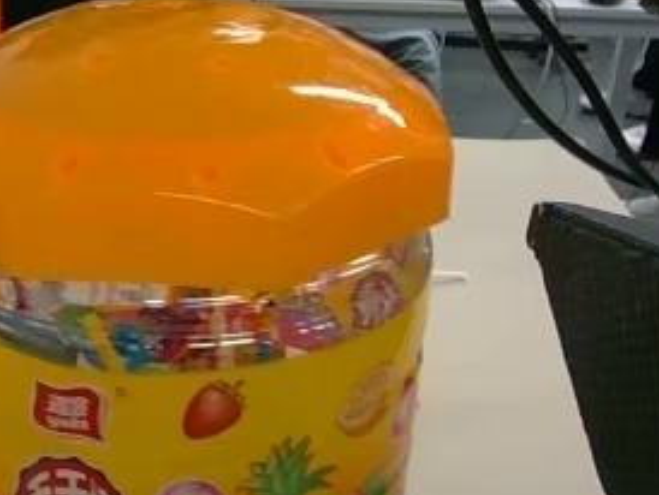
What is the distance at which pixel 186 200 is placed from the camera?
0.19 metres

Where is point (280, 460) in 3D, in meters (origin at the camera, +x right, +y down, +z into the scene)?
(-0.011, 0.046, 0.212)

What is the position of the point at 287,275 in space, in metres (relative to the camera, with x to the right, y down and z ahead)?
(-0.009, 0.005, 0.198)

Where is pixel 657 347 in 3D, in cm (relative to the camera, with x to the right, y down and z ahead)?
(2.7, 0.8, 8.5)

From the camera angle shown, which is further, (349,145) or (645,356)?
(349,145)

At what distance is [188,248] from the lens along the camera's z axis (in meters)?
0.19

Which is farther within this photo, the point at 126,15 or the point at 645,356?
the point at 126,15

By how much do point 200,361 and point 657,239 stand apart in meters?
0.12

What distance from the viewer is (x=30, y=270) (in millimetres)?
198

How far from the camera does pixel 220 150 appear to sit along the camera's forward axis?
192 millimetres

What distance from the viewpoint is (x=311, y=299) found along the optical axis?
203mm

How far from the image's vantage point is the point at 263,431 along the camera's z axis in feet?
0.68

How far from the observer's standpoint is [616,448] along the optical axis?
9.1 centimetres

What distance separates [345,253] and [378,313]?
0.02 m

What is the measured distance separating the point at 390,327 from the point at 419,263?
0.051 ft

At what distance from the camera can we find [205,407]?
20.2cm

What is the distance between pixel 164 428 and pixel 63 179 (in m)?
0.06

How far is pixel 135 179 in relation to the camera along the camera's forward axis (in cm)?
19.1

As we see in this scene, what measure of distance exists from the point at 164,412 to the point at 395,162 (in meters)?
0.07

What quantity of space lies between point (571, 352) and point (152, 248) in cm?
11.1

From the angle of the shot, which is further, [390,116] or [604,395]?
[390,116]
